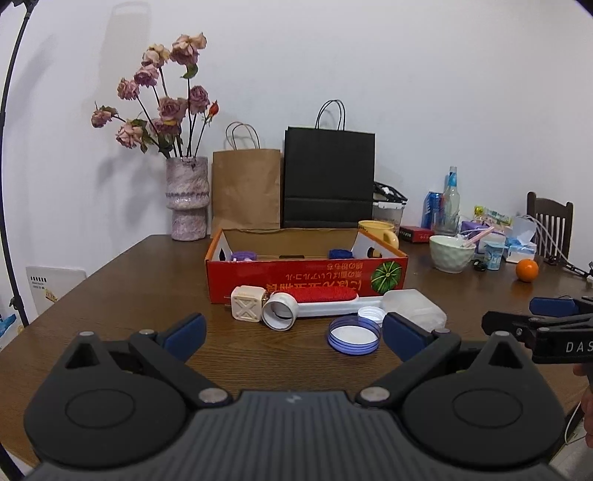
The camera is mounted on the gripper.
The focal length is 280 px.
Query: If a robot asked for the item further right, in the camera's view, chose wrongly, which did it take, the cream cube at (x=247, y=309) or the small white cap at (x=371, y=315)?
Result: The cream cube.
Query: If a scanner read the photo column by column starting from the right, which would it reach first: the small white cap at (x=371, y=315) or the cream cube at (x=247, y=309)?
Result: The small white cap.
